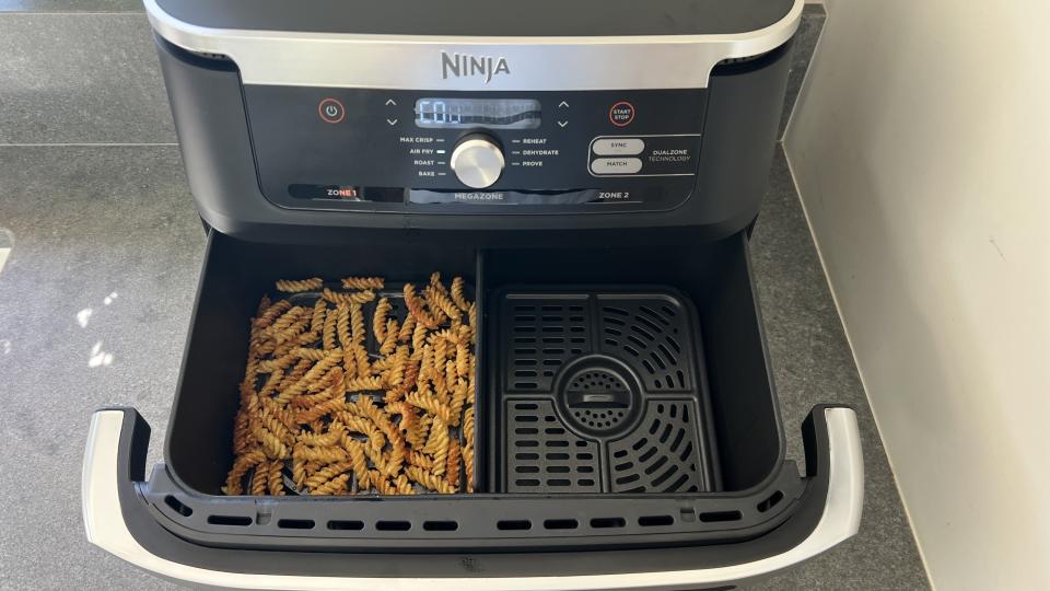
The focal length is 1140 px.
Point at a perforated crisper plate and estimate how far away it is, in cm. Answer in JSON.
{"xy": [599, 393], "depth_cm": 80.1}
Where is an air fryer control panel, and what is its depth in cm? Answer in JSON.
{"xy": [477, 148], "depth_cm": 67.6}
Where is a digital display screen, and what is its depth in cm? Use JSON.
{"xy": [478, 113], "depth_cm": 67.3}
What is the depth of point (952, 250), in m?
0.758
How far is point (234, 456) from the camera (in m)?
0.763
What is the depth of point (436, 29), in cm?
65.1
